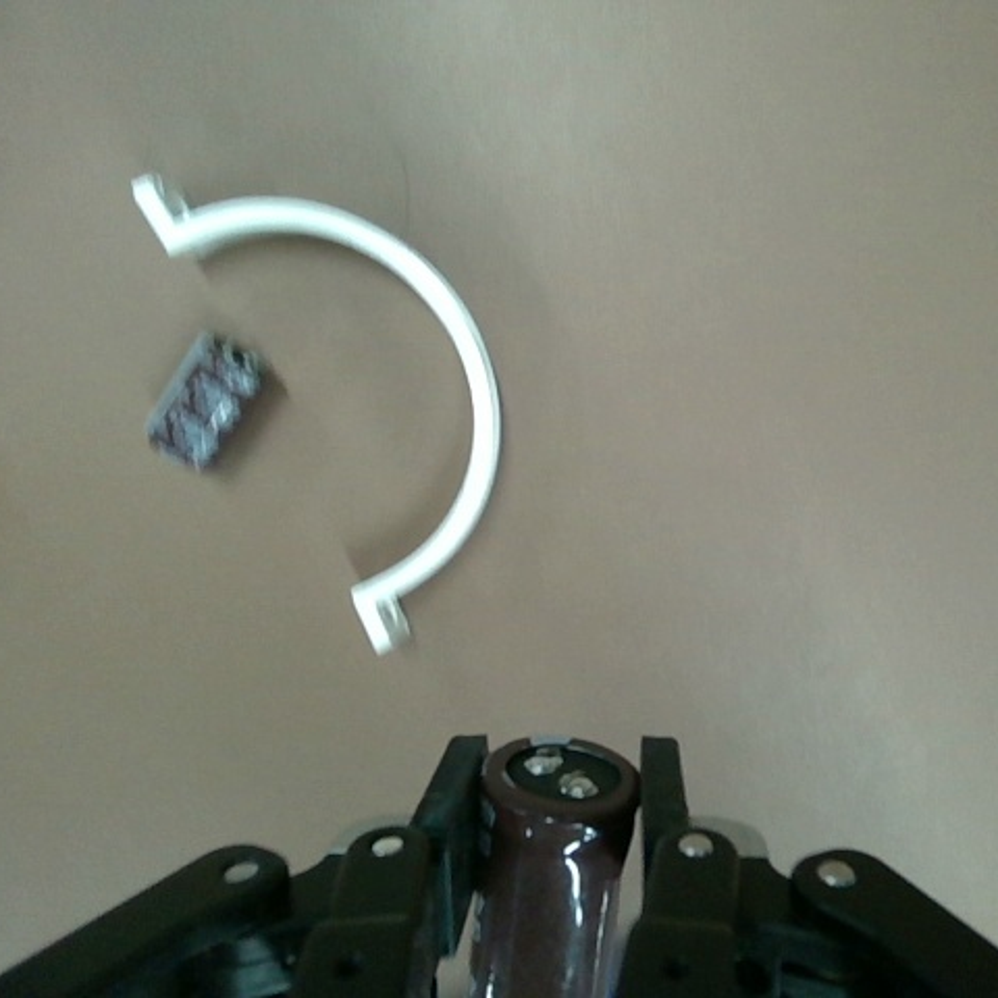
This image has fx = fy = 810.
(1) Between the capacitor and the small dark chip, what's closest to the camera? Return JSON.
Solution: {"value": "capacitor"}
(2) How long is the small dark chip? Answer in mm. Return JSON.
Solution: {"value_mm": 50}
